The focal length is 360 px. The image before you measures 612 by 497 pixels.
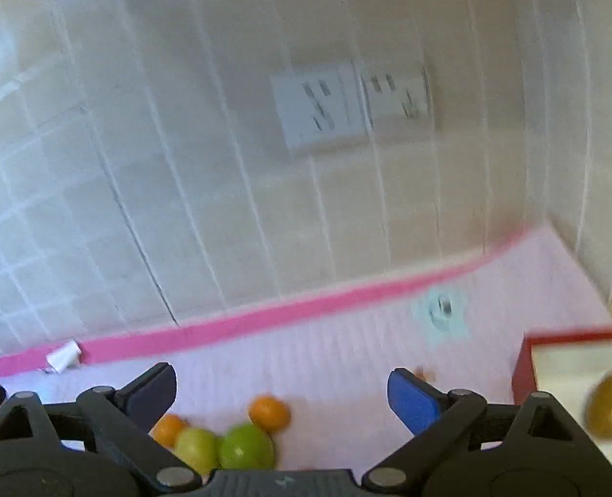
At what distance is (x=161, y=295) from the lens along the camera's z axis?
0.45 m

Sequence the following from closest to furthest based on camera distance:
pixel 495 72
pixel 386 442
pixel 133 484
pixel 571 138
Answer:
1. pixel 133 484
2. pixel 386 442
3. pixel 571 138
4. pixel 495 72

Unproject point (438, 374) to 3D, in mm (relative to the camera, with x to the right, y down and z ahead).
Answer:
(137, 125, 337)

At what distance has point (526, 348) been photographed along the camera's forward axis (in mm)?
265

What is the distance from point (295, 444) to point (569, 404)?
27.3 centimetres

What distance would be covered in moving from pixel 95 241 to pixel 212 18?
0.30 meters

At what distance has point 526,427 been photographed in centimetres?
6.3

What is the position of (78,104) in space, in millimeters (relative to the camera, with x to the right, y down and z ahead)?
(-250, -169, 326)

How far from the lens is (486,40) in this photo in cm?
34.0

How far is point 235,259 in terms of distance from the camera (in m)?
0.44

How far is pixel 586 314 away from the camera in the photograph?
0.31m

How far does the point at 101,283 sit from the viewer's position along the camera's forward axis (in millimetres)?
432

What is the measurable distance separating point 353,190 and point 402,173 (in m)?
0.06

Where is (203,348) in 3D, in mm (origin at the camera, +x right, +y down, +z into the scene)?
(-128, 124, 430)

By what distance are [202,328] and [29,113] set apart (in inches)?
14.01

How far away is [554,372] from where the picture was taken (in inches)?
11.14

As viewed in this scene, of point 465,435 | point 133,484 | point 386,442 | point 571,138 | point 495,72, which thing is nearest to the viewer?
point 133,484

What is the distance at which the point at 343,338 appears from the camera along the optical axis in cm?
40.3

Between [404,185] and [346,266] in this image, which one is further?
[346,266]

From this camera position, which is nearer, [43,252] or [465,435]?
[465,435]

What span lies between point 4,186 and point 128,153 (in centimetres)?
19.2

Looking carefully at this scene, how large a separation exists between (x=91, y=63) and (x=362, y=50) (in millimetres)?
290
